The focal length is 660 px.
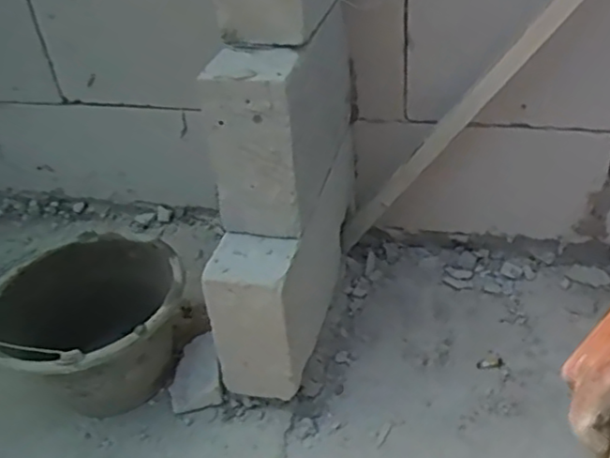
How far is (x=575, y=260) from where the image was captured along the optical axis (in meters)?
1.037

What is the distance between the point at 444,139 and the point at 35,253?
0.749 meters

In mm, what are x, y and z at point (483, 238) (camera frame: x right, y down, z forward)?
(288, 16, 1063)

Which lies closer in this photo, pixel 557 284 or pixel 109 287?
pixel 109 287

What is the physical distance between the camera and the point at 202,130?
1.100 meters

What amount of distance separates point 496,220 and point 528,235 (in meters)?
0.054

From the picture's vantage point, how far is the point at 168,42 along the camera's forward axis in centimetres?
111.0

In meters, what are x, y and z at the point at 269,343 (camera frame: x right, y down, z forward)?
(-0.041, 0.130, 0.755)

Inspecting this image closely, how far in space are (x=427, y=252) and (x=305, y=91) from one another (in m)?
0.460

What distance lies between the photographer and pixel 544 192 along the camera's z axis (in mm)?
1000

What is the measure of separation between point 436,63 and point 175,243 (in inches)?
21.28

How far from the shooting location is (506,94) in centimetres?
89.1

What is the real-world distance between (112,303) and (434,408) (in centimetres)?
45.4

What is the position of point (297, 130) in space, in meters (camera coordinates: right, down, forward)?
(-0.008, -0.104, 0.703)

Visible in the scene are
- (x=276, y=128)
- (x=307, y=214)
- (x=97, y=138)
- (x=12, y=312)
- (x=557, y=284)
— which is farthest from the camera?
(x=97, y=138)

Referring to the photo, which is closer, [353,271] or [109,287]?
[109,287]

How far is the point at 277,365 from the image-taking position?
2.567ft

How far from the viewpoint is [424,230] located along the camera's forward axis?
1084mm

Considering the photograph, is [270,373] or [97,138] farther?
[97,138]

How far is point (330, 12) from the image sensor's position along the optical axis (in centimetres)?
80.1

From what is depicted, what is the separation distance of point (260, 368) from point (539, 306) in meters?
0.440

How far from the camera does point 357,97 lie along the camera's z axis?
96.9 centimetres

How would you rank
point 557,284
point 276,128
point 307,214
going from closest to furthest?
point 276,128
point 307,214
point 557,284
